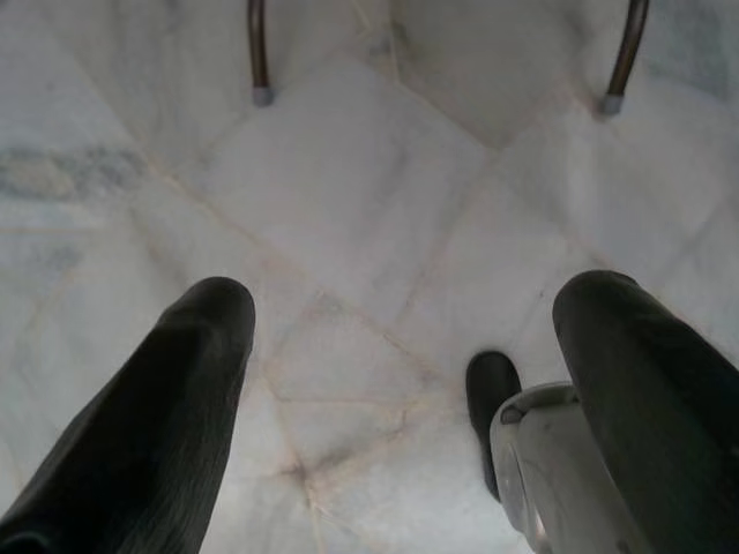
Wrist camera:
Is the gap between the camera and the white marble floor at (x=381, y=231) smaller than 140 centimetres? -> yep
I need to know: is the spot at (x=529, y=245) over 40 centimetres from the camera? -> yep
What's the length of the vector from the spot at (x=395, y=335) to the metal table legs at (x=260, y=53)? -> The Euclidean distance from the spot at (x=395, y=335) to the metal table legs at (x=260, y=53) measures 38.6 centimetres.
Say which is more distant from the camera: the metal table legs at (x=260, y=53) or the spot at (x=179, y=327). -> In this photo, of the metal table legs at (x=260, y=53) and the spot at (x=179, y=327), the more distant one is the metal table legs at (x=260, y=53).
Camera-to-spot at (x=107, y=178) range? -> In this image, the depth of the spot at (x=107, y=178) is roughly 63.4 centimetres.
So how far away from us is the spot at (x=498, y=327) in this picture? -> The scene depth at the spot at (x=498, y=327) is 59.1 centimetres.
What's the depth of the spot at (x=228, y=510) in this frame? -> The distance between the camera and the spot at (x=228, y=510) comes out to 60.2 centimetres.
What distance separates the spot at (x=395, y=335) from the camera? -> From the lens, the spot at (x=395, y=335) is about 59.8 centimetres away.
